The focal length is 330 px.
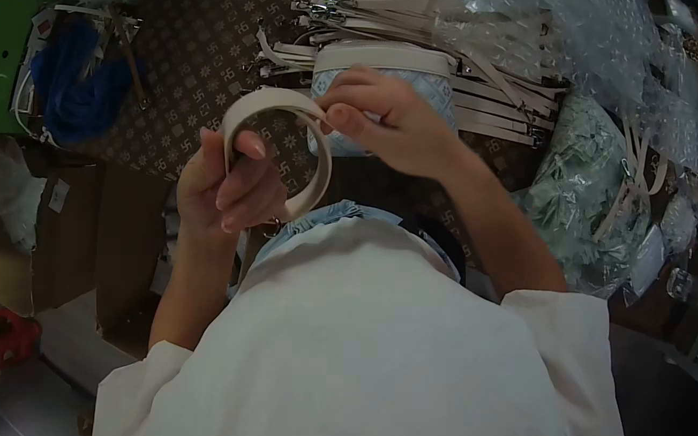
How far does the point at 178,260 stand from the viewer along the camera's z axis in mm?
273

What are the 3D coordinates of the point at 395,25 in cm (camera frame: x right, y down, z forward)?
(8.2, -30.3, 45.2)

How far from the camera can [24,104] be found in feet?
1.505

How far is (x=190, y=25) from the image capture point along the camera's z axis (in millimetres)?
496

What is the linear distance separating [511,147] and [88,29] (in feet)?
2.899

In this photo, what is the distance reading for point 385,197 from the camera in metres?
0.529

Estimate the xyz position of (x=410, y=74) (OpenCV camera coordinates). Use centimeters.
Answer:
(8.9, -19.9, 42.2)

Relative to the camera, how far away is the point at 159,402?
0.557 feet

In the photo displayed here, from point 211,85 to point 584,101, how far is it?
665 millimetres

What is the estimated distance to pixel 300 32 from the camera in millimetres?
484

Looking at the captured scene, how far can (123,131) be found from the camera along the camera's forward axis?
20.68 inches

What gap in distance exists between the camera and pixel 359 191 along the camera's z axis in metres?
0.528

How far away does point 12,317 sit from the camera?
1.225 m

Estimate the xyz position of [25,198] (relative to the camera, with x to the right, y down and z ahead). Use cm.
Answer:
(-128.9, -10.3, 83.6)

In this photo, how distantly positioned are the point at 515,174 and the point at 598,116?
202 millimetres

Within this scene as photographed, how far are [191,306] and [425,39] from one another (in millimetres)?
480

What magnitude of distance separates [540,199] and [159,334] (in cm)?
56.2
